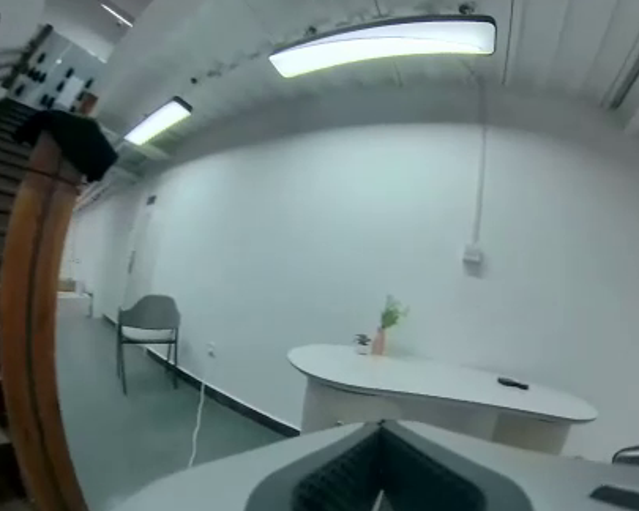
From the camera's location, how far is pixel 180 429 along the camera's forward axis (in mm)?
1186

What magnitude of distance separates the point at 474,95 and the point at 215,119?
2.41 metres

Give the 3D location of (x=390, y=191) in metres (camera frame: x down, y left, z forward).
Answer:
(-0.381, -0.396, 1.350)

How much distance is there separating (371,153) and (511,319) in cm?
126.5

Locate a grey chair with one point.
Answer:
(152, 322)

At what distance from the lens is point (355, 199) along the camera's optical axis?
1.44 metres

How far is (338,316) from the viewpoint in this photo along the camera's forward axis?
4.295ft

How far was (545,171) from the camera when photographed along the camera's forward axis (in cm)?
95.0

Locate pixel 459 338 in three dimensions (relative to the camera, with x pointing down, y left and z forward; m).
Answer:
(0.387, -0.674, 0.966)

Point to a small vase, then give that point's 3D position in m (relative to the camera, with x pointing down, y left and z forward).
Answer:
[384, 328], at (0.328, -0.286, 1.006)

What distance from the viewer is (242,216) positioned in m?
1.89

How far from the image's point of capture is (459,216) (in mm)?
1123

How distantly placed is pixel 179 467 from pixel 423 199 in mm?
1916

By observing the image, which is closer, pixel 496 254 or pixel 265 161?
pixel 496 254

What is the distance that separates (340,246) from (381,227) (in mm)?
263

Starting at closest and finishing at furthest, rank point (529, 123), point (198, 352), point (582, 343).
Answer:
1. point (582, 343)
2. point (529, 123)
3. point (198, 352)

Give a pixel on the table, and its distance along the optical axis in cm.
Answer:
(439,387), 61.0 cm

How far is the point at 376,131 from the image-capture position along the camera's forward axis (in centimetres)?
151.5

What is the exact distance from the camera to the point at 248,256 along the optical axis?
175.6 centimetres
